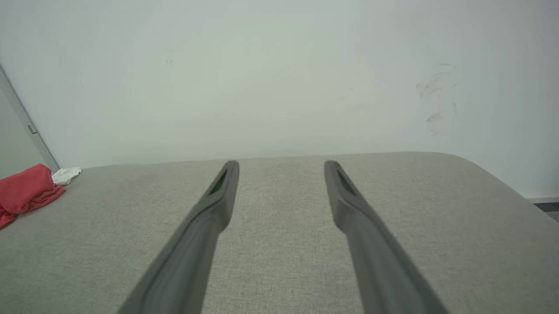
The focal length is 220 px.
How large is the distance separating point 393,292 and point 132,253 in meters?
0.332

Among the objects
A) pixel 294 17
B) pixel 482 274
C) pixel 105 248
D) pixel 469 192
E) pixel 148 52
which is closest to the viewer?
pixel 482 274

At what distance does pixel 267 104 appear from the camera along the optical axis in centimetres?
63.8

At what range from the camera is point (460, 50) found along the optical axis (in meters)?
0.520

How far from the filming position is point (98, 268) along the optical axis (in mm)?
261

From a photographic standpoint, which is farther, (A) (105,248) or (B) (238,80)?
(B) (238,80)

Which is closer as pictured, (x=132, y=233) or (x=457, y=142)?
(x=132, y=233)

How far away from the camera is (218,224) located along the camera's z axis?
0.081 m

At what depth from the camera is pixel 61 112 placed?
740mm

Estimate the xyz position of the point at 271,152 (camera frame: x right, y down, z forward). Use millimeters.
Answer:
(-23, -8, 702)

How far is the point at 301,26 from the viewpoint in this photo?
21.40 inches

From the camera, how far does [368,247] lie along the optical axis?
0.066m

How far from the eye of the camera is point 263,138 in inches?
26.99

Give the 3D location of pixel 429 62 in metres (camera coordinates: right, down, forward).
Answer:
(0.394, -0.243, 0.541)

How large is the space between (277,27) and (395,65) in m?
0.328

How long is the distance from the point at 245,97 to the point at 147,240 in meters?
0.459

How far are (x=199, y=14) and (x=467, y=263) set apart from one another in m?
0.735

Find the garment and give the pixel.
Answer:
(26, 189)
